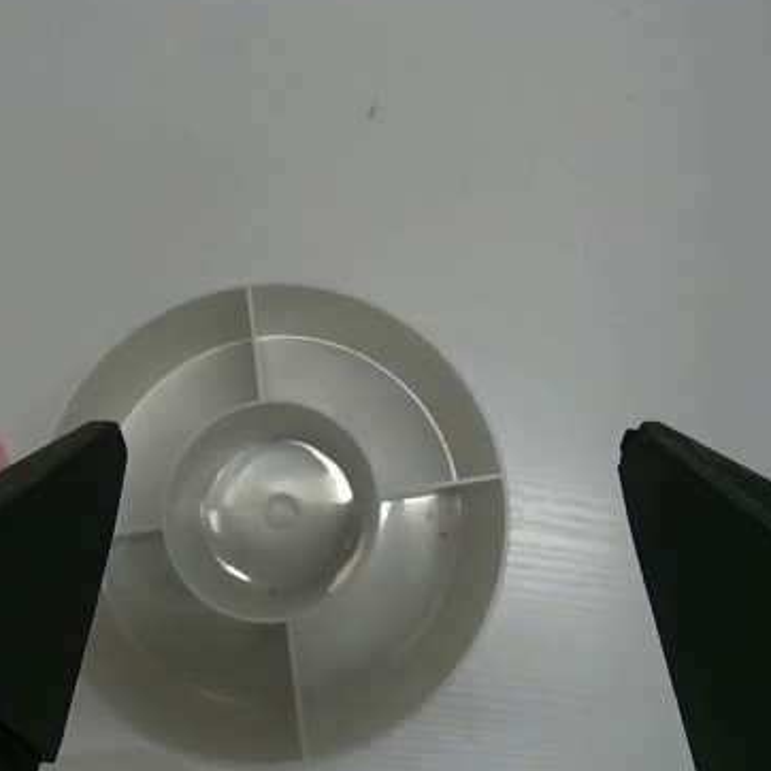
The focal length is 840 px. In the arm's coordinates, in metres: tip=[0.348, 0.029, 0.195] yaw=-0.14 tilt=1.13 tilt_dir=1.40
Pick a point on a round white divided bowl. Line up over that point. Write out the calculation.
Round white divided bowl: at (312, 546)
Where the gripper would land: (348, 488)
Offset right in the picture ~ -0.011 m
Offset up in the picture ~ -0.017 m
Picture right, in the arm's axes = (cos(yaw), sin(yaw)) = (cos(-0.14), sin(-0.14)) = (0.990, -0.140)
Picture up, in the arm's axes = (-sin(yaw), cos(yaw)) = (0.140, 0.990)
Move = offset right * picture right + offset up * picture up = -0.011 * (0.990, -0.140) + (-0.017) * (0.140, 0.990) = (-0.013, -0.015) m
Target = tip + move = (0.348, 0.029) + (-0.013, -0.015) = (0.335, 0.014) m
Length of the move = sqrt((-0.013)**2 + (-0.015)**2) = 0.01985 m
Lined up already (within 0.02 m)? 0.01985 < 0.02, so yes
